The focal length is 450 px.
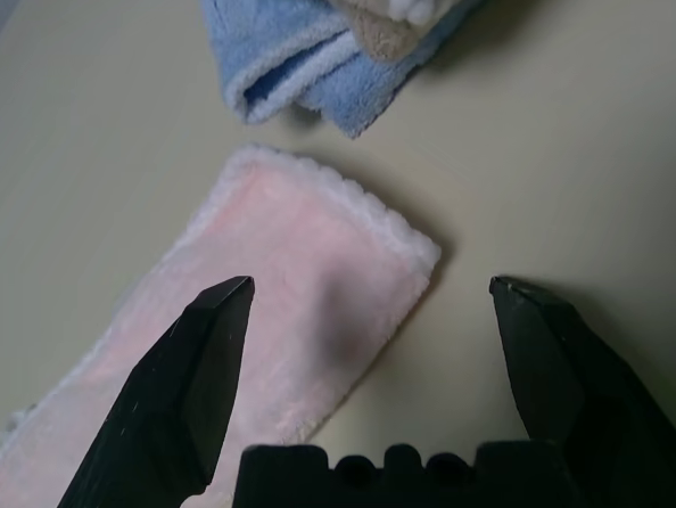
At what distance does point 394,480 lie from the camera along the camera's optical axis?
0.061 meters

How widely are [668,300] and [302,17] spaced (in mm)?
150

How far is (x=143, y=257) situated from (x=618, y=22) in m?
0.239

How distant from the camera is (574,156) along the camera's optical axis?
13.2cm

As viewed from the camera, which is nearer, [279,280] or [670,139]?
[670,139]

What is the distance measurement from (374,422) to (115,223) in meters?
0.225

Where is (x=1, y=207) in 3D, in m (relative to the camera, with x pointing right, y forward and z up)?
(-0.359, 0.462, 0.049)

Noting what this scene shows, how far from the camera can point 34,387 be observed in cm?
28.5

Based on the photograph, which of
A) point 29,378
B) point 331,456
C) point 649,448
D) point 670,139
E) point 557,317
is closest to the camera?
point 649,448

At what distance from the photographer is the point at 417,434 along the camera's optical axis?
0.133 m

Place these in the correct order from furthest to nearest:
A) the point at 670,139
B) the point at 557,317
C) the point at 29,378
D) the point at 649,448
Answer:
the point at 29,378, the point at 670,139, the point at 557,317, the point at 649,448

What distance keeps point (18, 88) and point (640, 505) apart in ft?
2.458

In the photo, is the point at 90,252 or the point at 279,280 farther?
the point at 90,252

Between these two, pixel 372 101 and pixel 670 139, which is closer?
pixel 670 139

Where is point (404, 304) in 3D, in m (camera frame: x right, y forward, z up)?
(0.021, 0.143, -0.016)

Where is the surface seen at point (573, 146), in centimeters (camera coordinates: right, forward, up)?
(6.9, 13.3, 3.2)

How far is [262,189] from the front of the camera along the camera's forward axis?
0.581 ft

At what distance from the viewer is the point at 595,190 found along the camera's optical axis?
0.411 ft

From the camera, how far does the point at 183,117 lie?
0.276 metres

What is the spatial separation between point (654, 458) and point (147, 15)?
0.432 metres

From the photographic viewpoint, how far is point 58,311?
297 millimetres

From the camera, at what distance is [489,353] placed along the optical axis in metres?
0.128

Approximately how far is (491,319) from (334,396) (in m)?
0.057
